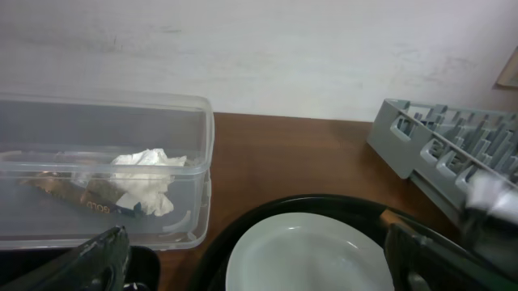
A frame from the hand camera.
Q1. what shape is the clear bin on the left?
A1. It's a rectangular box with rounded corners.

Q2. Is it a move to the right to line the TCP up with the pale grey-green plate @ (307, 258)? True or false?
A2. true

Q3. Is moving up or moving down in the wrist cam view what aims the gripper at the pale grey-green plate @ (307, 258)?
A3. down

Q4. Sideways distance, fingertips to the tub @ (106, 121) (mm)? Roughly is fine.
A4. left by 229 mm

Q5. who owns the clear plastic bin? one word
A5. Unknown

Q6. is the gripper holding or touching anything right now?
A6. It doesn't look like it's holding anything, though the dark fingers at the bottom edge are too blurry to rule out contact.

